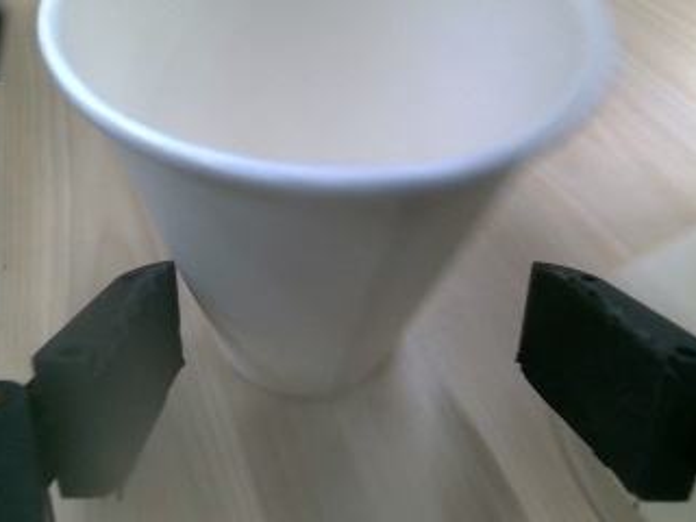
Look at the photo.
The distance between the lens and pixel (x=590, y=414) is 0.081 m.
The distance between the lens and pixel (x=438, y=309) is 0.144 m.
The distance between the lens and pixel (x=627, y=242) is 0.167 m.
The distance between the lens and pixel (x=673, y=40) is 0.251 m.
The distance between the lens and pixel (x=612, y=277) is 0.157 m.
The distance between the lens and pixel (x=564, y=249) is 0.163 m.
